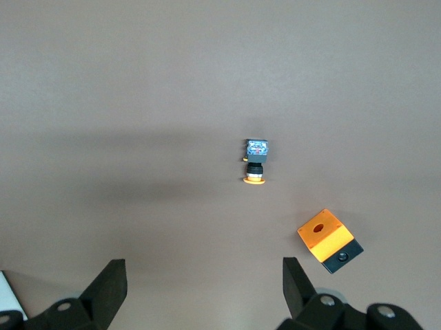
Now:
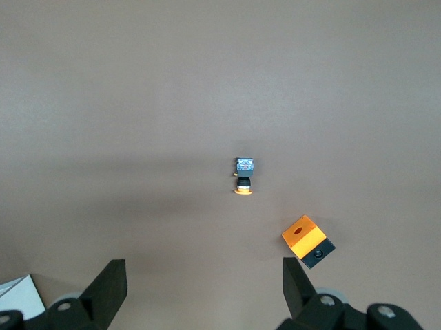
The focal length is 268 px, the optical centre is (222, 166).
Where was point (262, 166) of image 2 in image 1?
[277, 150]
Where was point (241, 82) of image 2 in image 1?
[255, 43]
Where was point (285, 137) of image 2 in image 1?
[307, 115]
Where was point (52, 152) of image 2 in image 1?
[20, 129]
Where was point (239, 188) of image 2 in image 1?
[249, 176]
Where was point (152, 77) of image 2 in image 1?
[142, 35]
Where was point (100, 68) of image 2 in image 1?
[75, 22]
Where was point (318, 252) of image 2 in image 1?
[342, 255]
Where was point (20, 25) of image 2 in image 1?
out of view
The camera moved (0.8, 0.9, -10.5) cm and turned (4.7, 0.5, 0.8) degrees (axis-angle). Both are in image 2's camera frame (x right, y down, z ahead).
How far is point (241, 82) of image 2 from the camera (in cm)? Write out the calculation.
In image 1: (255, 43)
Lens distortion: small
Without the rotation = (255, 43) rotated by (-4.7, -0.5, -0.8) degrees = (250, 68)
Shift in y = 68 − 82 = -14 px
Pixels from centre = 68 − 166 = -98 px
Depth = (focal length × move down − pixels from centre × move ahead) ÷ shift = (268 × 0.9 − (-98) × (-10.5)) ÷ (-14) = (241.2 − 1029) ÷ (-14) = -787.8 ÷ (-14) = 56.3 cm
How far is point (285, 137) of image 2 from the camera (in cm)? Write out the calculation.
In image 1: (307, 115)
Lens distortion: small
Without the rotation = (307, 115) rotated by (-4.7, -0.5, -0.8) degrees = (303, 136)
Shift in x = 303 − 285 = 18 px
Pixels from centre = 303 − 222 = 81 px
Depth = (focal length × move right − pixels from centre × move ahead) ÷ shift = (268 × 0.8 − 81 × (-10.5)) ÷ 18 = (214.4 − (-850.5)) ÷ 18 = 1064.9 ÷ 18 = 59.2 cm
